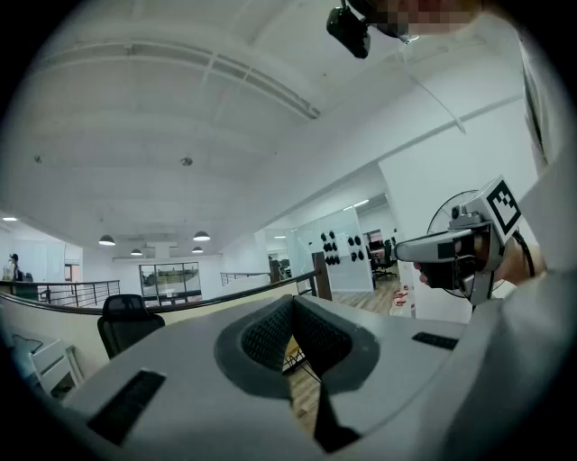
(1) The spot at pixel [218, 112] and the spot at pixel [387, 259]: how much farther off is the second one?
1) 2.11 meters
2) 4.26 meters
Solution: 1)
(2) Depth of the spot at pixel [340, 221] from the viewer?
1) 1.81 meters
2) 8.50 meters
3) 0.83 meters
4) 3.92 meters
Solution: 4)
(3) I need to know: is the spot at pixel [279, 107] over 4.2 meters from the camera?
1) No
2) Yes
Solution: 1)
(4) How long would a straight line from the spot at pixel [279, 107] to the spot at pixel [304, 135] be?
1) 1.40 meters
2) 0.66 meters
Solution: 2)
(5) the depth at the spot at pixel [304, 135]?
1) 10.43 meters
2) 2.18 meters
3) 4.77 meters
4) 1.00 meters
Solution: 2)
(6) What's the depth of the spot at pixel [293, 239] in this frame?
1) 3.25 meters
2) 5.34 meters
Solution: 2)
